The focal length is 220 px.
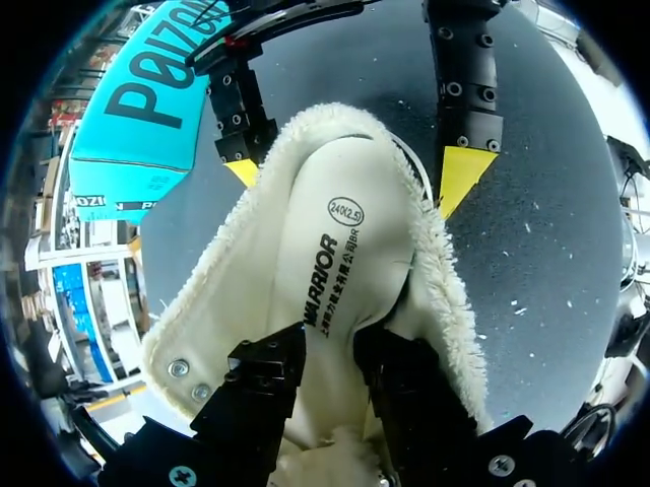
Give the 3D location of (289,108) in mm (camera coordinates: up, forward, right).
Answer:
(104, 130, -30)

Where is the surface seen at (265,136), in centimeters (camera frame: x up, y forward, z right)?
(5.3, 8.8, -3.1)

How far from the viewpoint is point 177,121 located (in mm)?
160

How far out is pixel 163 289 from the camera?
0.26 meters

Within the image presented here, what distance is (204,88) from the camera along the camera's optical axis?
0.18 meters

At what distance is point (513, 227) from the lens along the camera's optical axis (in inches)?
3.07

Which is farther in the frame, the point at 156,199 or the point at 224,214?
the point at 156,199

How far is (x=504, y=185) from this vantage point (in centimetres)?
7.8

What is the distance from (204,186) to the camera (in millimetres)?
181

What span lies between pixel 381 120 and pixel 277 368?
5.14 inches

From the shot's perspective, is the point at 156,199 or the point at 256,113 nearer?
the point at 256,113

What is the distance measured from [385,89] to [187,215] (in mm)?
227

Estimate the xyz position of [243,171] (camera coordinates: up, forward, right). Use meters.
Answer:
(0.037, 0.092, -0.042)

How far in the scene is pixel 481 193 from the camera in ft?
0.28

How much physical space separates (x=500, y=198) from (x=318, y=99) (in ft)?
0.41

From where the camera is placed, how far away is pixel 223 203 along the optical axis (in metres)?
0.17

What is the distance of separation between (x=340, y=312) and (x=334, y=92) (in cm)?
13.4

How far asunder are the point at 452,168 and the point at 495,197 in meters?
0.05

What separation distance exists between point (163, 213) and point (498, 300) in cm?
37.5

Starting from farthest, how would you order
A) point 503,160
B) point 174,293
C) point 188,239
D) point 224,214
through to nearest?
point 174,293
point 188,239
point 224,214
point 503,160

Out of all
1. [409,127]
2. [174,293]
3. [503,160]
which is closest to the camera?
[503,160]

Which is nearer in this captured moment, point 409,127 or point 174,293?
point 409,127

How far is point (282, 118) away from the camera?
13.3 cm
